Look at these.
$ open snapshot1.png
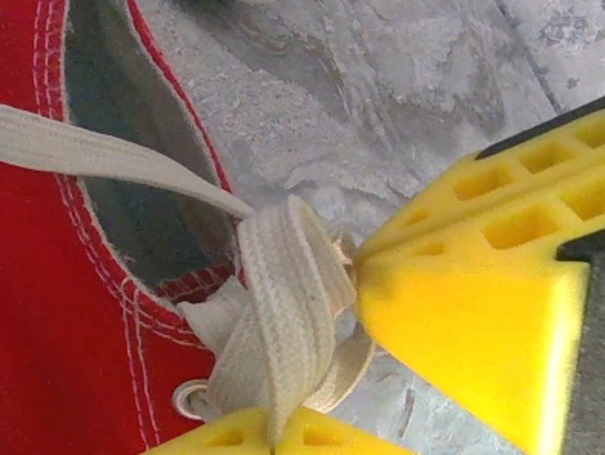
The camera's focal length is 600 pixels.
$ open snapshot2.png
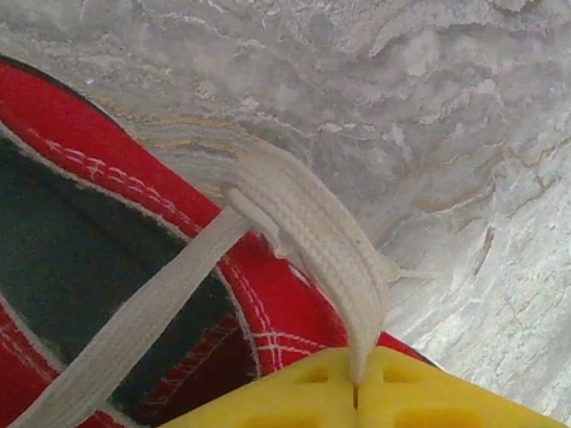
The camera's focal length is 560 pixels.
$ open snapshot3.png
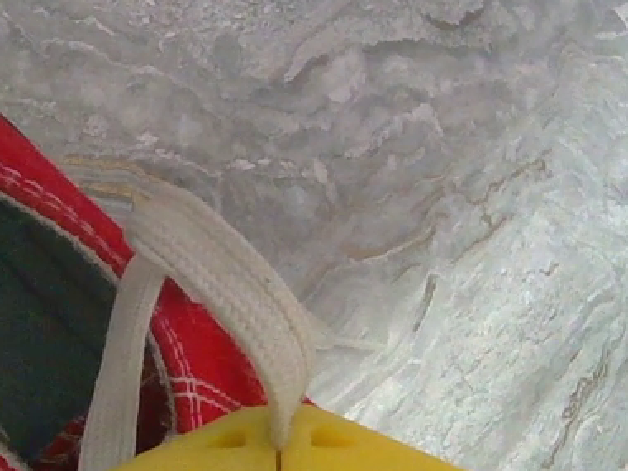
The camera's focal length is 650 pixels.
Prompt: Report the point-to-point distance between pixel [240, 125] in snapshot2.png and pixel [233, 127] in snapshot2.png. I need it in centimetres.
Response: 0.3cm

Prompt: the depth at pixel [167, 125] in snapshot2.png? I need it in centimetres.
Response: 17.0cm

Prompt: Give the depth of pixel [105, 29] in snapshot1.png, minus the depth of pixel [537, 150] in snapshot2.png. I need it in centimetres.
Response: -14.6cm

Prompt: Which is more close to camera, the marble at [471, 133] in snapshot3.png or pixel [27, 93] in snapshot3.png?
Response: pixel [27, 93] in snapshot3.png

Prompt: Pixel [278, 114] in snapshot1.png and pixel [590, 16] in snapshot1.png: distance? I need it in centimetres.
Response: 53.7cm

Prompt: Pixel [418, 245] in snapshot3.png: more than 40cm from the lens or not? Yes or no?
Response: no

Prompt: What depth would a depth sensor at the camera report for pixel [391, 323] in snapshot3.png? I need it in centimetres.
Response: 24.6cm

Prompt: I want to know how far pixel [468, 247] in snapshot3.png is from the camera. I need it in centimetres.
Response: 27.7cm

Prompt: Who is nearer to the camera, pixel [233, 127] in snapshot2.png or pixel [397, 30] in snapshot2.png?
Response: pixel [233, 127] in snapshot2.png

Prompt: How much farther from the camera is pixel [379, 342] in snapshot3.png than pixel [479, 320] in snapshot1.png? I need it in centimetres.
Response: 14.9cm

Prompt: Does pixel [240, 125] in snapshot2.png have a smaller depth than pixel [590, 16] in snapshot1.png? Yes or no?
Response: yes

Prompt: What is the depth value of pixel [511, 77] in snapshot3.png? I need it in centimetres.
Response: 29.9cm

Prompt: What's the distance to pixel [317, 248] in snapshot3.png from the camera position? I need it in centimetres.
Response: 22.3cm

